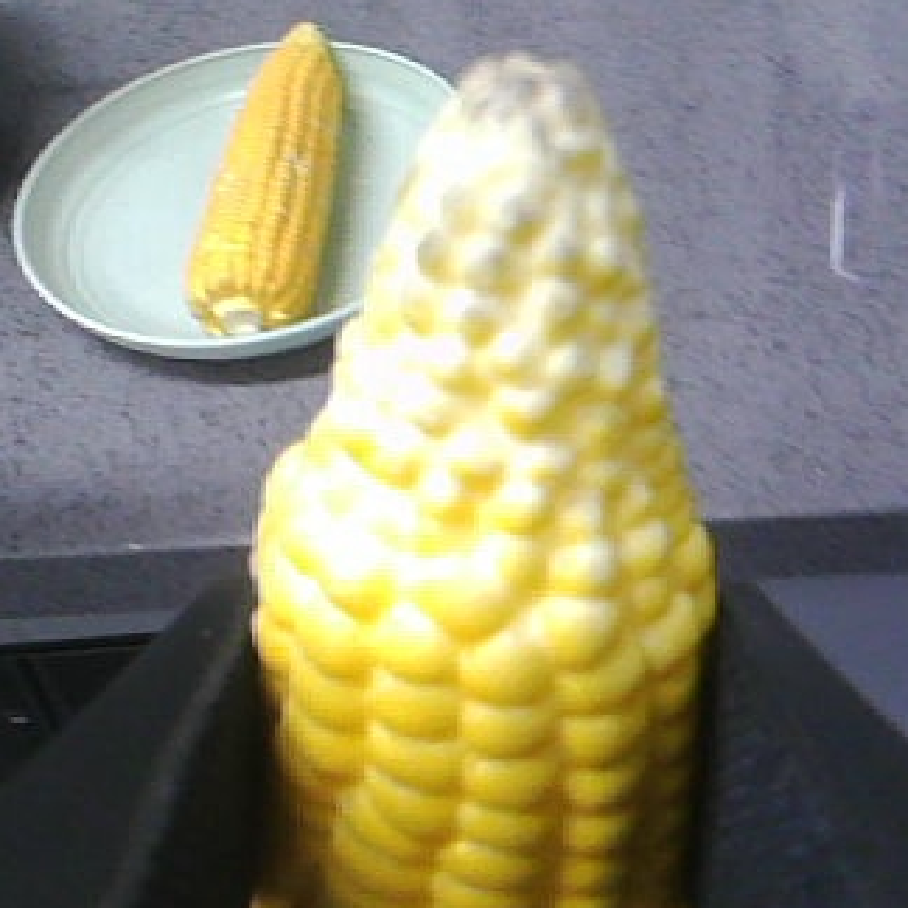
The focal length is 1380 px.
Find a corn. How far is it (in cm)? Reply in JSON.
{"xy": [483, 547], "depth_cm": 10.1}
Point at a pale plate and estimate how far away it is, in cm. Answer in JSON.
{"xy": [110, 197], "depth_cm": 61.1}
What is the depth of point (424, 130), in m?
0.614
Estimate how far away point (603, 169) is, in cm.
10.2
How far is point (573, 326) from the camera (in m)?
0.100
